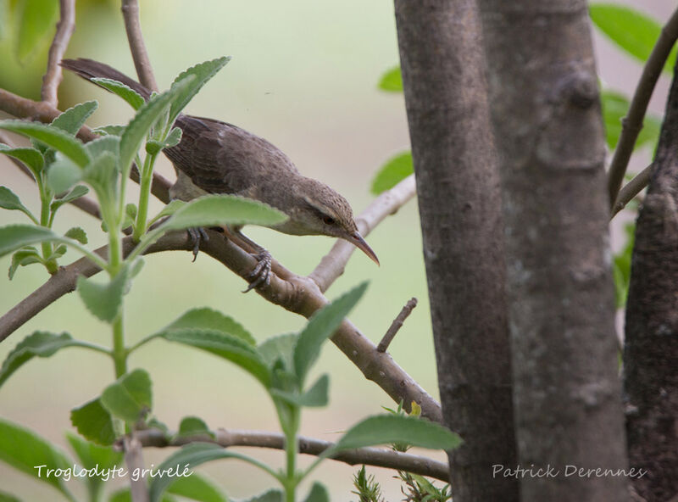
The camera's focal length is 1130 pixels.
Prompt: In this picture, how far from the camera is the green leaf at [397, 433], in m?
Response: 0.574m

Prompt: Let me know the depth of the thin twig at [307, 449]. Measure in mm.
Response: 619mm

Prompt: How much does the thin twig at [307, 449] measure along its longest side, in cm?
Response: 17.1cm

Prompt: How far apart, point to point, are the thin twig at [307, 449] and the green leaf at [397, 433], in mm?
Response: 67mm

